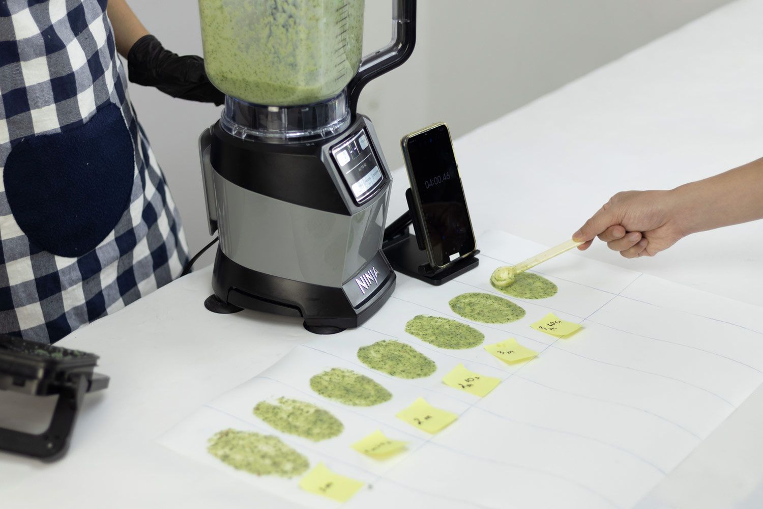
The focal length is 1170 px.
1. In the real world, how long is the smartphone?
0.15 metres.
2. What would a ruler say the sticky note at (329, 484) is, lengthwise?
0.05 metres.
